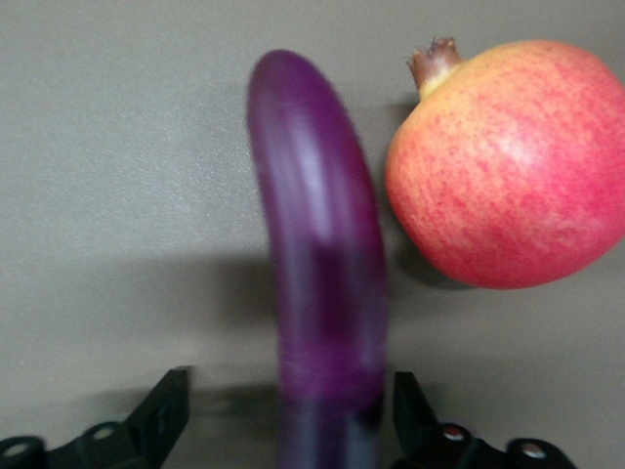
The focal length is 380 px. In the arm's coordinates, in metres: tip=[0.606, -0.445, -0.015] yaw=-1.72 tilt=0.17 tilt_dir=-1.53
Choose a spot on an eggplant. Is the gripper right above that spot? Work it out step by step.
Eggplant: pixel (317, 265)
Where the gripper would land: (291, 381)
Offset right in the picture: about 0.004 m
Offset up in the picture: about 0.057 m
Picture right, in the arm's axes = (cos(yaw), sin(yaw)) = (cos(-1.72), sin(-1.72)) = (-0.149, -0.989)
Picture up, in the arm's axes = (-sin(yaw), cos(yaw)) = (0.989, -0.149)
Move = offset right * picture right + offset up * picture up = 0.004 * (-0.149, -0.989) + 0.057 * (0.989, -0.149) = (0.056, -0.012) m
New position = tip + move = (0.606, -0.445) + (0.056, -0.012) = (0.662, -0.457) m
Length of the move = sqrt(0.056^2 + (-0.012)^2) = 0.057 m
Lined up (within 0.02 m)? 0.057 >= 0.02, so no
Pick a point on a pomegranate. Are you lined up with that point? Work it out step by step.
Pomegranate: pixel (508, 161)
Where the gripper would land: (291, 381)
Offset right in the picture: about 0.050 m
Offset up in the picture: about 0.085 m
Picture right, in the arm's axes = (cos(yaw), sin(yaw)) = (cos(-1.72), sin(-1.72)) = (-0.149, -0.989)
Picture up, in the arm's axes = (-sin(yaw), cos(yaw)) = (0.989, -0.149)
Move = offset right * picture right + offset up * picture up = 0.050 * (-0.149, -0.989) + 0.085 * (0.989, -0.149) = (0.077, -0.062) m
New position = tip + move = (0.606, -0.445) + (0.077, -0.062) = (0.683, -0.507) m
Length of the move = sqrt(0.077^2 + (-0.062)^2) = 0.099 m
Lined up (within 0.02 m)? 0.099 >= 0.02, so no
